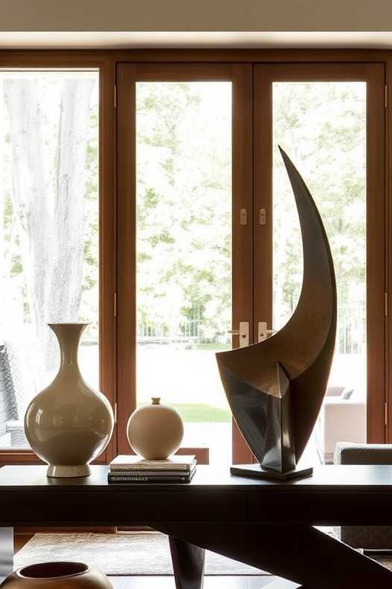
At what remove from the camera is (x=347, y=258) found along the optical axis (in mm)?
5295

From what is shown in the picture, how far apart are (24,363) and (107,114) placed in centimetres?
154

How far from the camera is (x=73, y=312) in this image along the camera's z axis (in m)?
5.39

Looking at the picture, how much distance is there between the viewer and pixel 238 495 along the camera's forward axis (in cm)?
310

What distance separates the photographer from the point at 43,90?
5.40 m

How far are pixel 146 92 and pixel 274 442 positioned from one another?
2801mm

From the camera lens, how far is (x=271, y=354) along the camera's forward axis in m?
3.25

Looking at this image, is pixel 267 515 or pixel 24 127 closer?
pixel 267 515

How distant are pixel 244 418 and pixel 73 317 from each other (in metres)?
2.32

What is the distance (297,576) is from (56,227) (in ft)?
9.47

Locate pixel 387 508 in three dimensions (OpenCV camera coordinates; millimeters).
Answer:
(659, 734, 3062)

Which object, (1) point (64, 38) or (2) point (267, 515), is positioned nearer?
(2) point (267, 515)

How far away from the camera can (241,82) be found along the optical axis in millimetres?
5284

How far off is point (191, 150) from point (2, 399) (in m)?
1.85

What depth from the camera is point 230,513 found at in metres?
3.10

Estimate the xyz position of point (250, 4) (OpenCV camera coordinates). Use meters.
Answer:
(0.29, -1.55, 4.88)

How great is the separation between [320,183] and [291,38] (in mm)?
844

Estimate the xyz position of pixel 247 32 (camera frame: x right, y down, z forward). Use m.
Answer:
(0.28, -1.41, 4.90)

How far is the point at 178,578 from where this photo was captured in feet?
10.5

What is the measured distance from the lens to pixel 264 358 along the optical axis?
3.25 meters

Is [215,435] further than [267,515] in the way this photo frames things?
Yes
